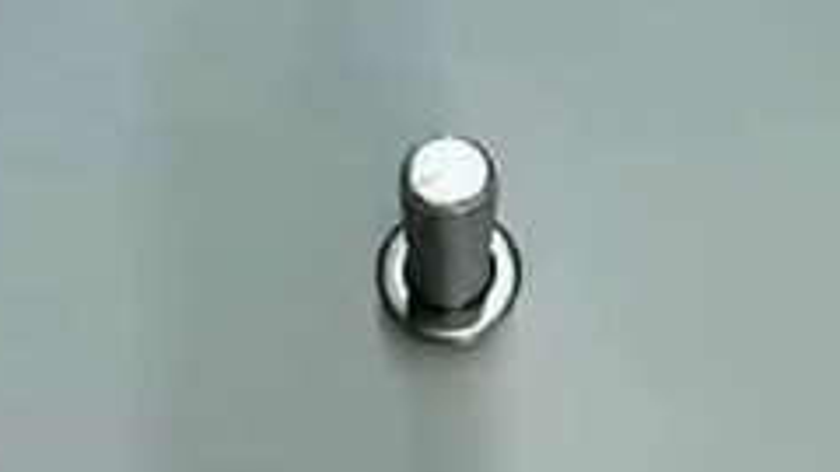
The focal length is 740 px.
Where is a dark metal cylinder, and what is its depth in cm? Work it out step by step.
Pixel: (446, 169)
Opposite edges: (404, 223), (495, 223)
Apparent size = 495 - 404 = 91 px
Physical size ≈ 1.8 cm
Depth = focal length × physical size / apparent size = 740 × 1.8 / 91 = 14.6 cm
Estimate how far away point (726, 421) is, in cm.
19.4
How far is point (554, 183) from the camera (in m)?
0.215
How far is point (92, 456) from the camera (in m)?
0.191
